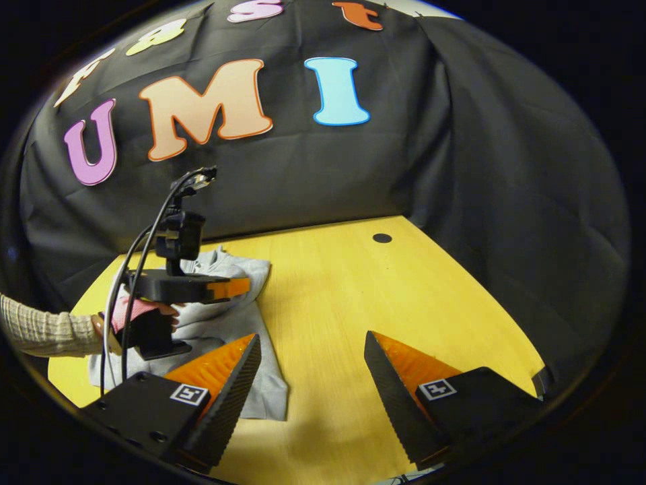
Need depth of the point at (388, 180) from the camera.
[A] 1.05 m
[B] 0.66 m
[B] 0.66 m

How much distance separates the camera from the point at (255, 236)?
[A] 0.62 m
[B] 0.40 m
[A] 0.62 m

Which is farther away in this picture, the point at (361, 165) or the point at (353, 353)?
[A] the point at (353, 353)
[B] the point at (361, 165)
[B] the point at (361, 165)

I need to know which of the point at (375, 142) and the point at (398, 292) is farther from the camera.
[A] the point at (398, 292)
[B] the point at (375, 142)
[B] the point at (375, 142)

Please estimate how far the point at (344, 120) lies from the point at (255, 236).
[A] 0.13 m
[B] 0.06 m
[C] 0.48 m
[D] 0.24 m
[C] 0.48 m

